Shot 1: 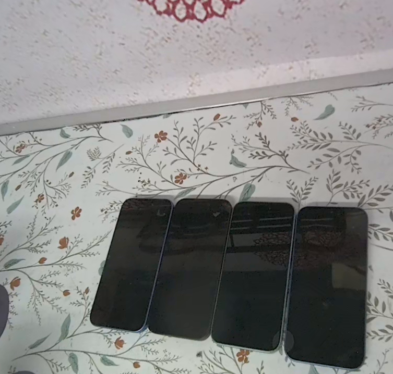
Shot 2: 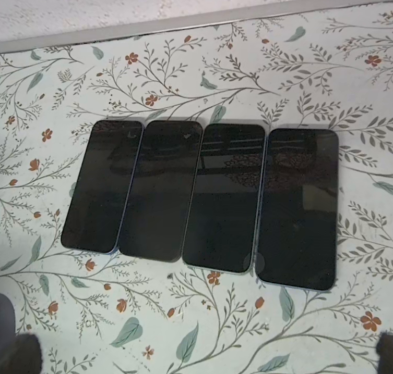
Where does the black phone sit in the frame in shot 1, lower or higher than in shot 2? Lower
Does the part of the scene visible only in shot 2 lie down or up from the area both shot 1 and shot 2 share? Down
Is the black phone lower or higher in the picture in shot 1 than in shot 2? Lower
